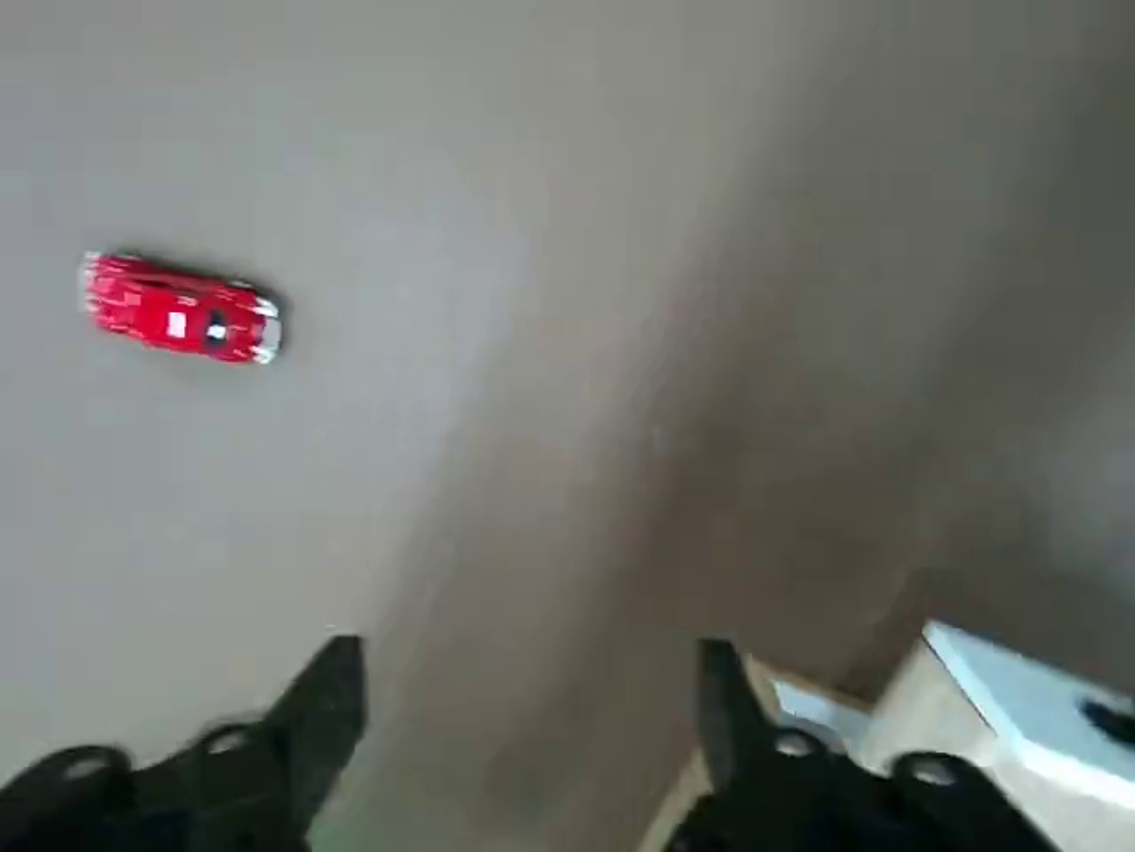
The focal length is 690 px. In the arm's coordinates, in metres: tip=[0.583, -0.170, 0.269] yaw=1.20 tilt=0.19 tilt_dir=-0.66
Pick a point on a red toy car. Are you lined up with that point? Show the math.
Red toy car: at (183, 311)
Going straight down, the gripper lands at: (588, 385)
Gap right in the picture ≈ -0.222 m
Gap up in the picture ≈ 0.048 m
Picture right, in the arm's axes = (cos(yaw), sin(yaw)) = (cos(1.20), sin(1.20)) = (0.362, 0.932)
Picture up, in the arm's axes = (-sin(yaw), cos(yaw)) = (-0.932, 0.362)
Move = gap right × picture right + gap up × picture up = -0.222 × (0.362, 0.932) + 0.048 × (-0.932, 0.362) = (-0.125, -0.190) m
New position = tip + move = (0.583, -0.170) + (-0.125, -0.190) = (0.458, -0.360) m
Distance to move = √((-0.125)² + (-0.190)²) = 0.227 m
Lined up (within 0.02 m)? 0.227 ≥ 0.02, so no
